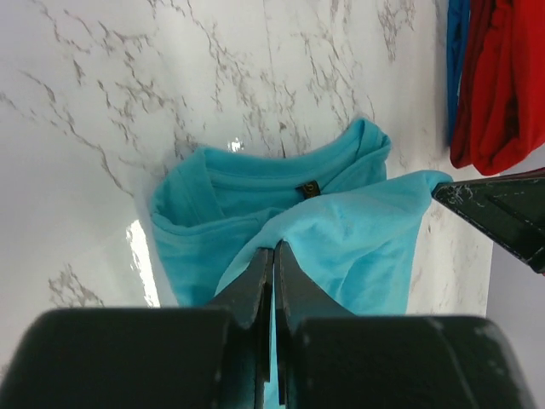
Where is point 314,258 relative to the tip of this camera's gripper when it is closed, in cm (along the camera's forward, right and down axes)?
(4.7, 2.4, 1.2)

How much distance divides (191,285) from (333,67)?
0.638 ft

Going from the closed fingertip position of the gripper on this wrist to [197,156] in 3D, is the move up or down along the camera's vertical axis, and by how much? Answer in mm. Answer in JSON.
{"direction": "up", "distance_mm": 47}

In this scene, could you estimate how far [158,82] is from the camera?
176mm

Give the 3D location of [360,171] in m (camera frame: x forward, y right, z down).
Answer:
(0.288, 0.072, -0.030)

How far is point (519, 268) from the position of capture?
0.677 meters

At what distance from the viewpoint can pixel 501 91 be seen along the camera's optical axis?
34.2 centimetres

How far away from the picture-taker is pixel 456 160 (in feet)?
1.344

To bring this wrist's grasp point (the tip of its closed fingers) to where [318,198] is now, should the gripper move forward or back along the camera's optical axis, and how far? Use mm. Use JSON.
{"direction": "forward", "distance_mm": 36}

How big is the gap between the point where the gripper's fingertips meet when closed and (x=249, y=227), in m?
0.066

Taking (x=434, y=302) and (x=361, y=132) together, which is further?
(x=434, y=302)

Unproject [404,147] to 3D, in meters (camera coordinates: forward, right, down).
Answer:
(0.357, 0.137, -0.062)

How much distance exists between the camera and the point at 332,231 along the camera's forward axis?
0.188 m

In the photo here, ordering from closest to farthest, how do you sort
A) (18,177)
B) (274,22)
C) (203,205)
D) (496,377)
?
(496,377) → (18,177) → (203,205) → (274,22)

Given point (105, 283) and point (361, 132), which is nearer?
point (105, 283)

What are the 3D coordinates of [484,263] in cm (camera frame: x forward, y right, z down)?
(63.2, 39.7, 11.0)

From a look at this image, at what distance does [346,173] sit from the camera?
10.99 inches

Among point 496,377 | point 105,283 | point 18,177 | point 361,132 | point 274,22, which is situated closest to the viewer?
point 496,377

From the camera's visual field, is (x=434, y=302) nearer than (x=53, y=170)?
No

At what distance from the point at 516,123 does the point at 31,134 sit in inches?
16.44

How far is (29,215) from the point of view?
14.8cm

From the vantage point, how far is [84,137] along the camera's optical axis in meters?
0.158

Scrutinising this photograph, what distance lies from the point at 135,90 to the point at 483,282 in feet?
2.308

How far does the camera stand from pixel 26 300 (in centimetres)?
15.3

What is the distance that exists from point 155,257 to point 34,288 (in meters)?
0.058

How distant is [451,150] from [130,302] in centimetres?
39.3

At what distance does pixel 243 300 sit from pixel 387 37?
0.305 m
